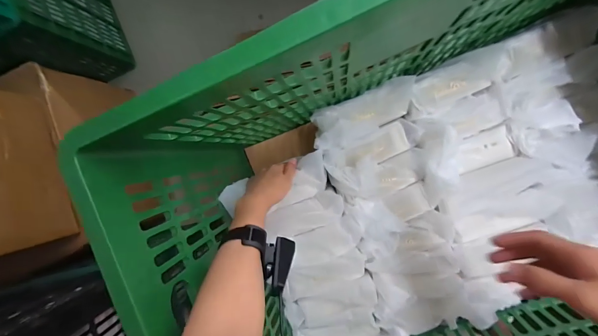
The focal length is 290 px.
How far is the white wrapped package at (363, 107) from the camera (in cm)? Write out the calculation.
Endpoints: (311, 121), (415, 76)
Real size ≈ 19.2 cm
Size in the image = √((415 − 311)² + (121 − 76)²) = 113 px
Depth = focal length × real size ÷ size in the image = 290 × 19.2 ÷ 113 = 49.3 cm
